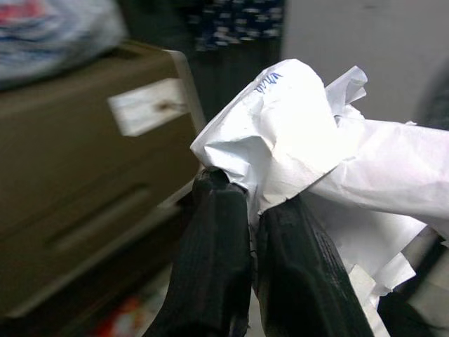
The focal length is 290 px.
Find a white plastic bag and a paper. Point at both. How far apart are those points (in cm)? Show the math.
White plastic bag: pixel (49, 36), depth ≈ 34.2 cm
Paper: pixel (141, 109), depth ≈ 35.8 cm
Difference across the image ≈ 13.5 cm
Depth difference = 35.8 − 34.2 = 1.6 cm
Total distance = √(difference across the image² + depth difference²) = √(13.5² + 1.6²) = 13.6 cm
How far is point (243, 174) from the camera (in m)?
0.080
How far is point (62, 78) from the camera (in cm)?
38.9
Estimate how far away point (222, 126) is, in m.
0.085
